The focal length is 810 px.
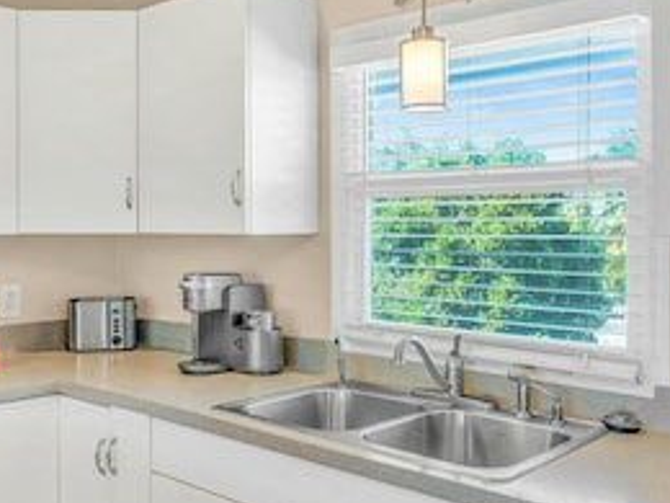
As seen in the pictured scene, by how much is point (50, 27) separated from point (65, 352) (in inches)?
47.9

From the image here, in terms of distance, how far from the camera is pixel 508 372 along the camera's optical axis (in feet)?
7.11

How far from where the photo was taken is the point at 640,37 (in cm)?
198

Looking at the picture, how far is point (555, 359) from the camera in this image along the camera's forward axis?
7.00ft

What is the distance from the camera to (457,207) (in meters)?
2.39

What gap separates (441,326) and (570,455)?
708 millimetres

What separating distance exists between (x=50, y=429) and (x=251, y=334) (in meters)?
0.69

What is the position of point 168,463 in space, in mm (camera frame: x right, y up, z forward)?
(-451, -568, 2196)

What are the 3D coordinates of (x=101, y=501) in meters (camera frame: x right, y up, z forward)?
(-0.69, -0.74, 2.40)

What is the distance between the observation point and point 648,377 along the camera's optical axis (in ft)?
6.46

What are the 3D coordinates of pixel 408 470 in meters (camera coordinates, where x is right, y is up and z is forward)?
(0.14, -0.44, 1.66)

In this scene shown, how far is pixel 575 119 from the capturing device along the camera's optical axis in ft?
6.93

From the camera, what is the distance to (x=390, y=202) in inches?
100

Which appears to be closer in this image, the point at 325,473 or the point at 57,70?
the point at 325,473

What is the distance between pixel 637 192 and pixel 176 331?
1.81 meters

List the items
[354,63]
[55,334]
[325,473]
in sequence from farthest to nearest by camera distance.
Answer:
[55,334]
[354,63]
[325,473]

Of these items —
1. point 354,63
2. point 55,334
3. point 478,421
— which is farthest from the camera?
point 55,334

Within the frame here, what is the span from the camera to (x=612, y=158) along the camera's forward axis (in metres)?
2.05

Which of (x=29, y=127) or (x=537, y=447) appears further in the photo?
(x=29, y=127)

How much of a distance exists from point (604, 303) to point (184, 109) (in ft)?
4.70

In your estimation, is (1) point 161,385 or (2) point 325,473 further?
(1) point 161,385

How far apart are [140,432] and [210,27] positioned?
4.13 ft

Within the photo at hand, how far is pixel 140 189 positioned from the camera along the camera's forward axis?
2.83 meters
